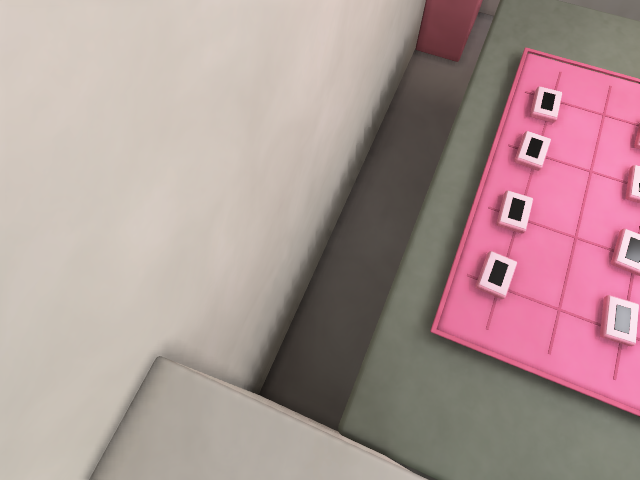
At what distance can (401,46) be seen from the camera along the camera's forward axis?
216.9 centimetres

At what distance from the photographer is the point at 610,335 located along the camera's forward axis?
49.50 inches

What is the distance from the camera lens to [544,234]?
1410mm

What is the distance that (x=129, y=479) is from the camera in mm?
742

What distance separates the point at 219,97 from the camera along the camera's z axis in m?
0.699

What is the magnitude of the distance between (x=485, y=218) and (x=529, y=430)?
0.632m

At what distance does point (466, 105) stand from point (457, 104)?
0.932 metres

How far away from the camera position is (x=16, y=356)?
48.8cm

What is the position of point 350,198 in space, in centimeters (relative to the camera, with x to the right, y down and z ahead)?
(15.8, -21.5, 230.5)

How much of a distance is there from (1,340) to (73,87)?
0.269 m

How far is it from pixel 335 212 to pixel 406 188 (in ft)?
1.490

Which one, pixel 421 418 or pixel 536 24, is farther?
pixel 536 24

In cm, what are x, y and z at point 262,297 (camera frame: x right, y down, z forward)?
(-18.1, 18.1, 139.7)

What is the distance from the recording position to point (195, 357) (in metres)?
1.022

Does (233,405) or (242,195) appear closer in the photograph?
(233,405)

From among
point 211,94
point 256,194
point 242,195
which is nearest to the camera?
point 211,94

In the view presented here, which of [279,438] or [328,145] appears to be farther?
[328,145]

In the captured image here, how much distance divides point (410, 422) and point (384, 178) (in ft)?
4.544

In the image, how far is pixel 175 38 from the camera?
547 millimetres

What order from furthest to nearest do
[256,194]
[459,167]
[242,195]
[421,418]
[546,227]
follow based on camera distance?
[459,167], [546,227], [421,418], [256,194], [242,195]

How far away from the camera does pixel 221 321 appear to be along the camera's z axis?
3.623ft

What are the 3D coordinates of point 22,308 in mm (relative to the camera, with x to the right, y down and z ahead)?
(-315, 73, 471)

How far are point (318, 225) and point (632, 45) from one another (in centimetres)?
141.8
